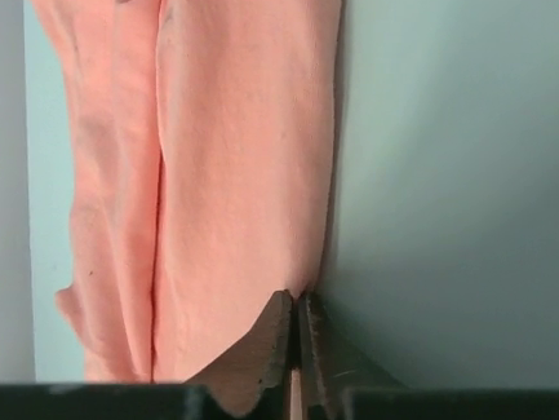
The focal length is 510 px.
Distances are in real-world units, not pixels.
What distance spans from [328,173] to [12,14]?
470mm

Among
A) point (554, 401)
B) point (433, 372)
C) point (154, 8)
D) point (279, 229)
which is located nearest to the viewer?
point (554, 401)

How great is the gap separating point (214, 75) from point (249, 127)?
2.5cm

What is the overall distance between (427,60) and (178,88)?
10.1 cm

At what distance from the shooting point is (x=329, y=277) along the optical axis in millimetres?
161

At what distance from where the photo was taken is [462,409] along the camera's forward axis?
0.120 ft

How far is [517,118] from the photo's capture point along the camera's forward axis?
0.358ft

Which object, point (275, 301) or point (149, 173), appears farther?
point (149, 173)

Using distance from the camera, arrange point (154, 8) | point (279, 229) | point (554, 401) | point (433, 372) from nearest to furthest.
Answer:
1. point (554, 401)
2. point (433, 372)
3. point (279, 229)
4. point (154, 8)

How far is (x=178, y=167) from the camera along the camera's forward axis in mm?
206

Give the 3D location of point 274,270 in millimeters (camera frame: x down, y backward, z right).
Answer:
(20, -169, -1)

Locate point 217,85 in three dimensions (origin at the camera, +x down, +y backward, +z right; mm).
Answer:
(-45, -187, -21)

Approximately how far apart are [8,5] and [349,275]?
49.3 cm

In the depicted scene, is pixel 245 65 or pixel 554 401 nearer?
pixel 554 401

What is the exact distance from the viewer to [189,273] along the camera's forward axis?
0.697 ft

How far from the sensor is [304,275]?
162mm

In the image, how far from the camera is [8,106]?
532 mm

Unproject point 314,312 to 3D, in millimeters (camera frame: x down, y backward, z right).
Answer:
(28, -139, 10)

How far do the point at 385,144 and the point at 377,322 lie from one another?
52 mm

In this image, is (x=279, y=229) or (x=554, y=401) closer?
(x=554, y=401)

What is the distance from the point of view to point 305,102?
159 mm

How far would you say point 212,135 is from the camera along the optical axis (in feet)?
0.632

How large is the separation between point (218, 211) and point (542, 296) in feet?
0.414
